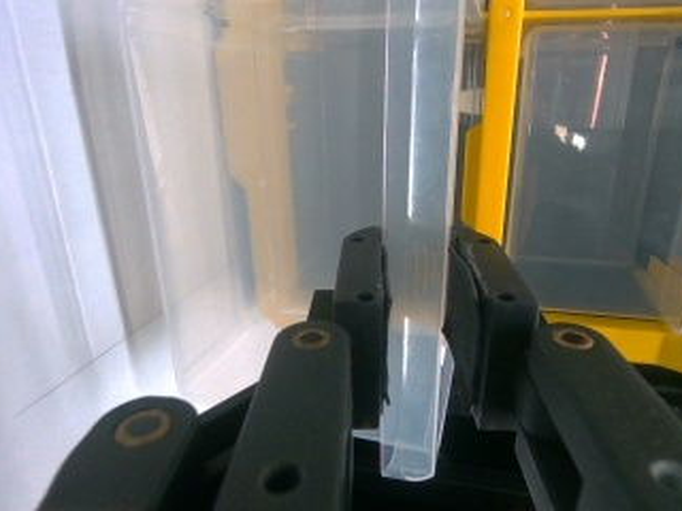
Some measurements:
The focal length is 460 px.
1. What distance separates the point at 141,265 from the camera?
16 cm
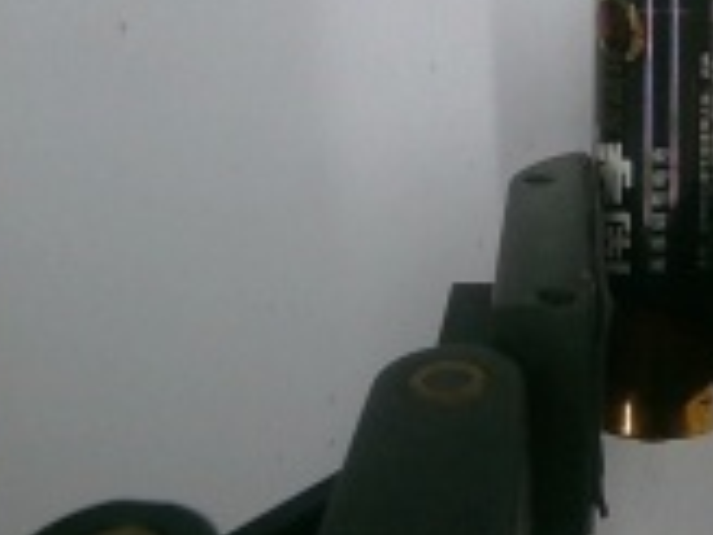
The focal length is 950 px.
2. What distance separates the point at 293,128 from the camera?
14 cm
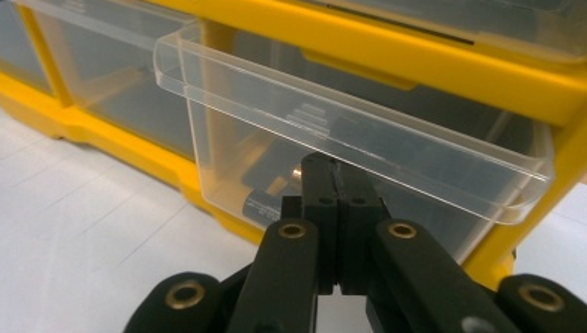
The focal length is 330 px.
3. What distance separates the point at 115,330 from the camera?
14 cm
